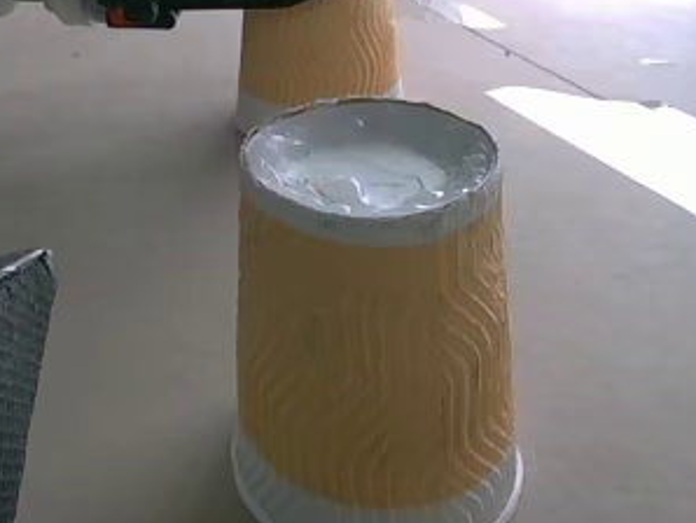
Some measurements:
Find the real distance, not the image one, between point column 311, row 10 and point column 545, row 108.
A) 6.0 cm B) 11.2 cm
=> B
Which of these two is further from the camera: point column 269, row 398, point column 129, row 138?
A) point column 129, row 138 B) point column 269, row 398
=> A
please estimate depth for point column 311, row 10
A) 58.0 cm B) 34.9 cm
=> B
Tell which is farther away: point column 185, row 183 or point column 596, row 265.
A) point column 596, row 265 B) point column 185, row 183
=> B
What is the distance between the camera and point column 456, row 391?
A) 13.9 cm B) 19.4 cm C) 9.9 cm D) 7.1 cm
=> B
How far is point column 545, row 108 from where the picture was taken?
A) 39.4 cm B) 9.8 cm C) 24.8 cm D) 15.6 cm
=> A
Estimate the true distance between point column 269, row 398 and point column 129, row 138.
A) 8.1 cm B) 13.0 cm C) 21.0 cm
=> C
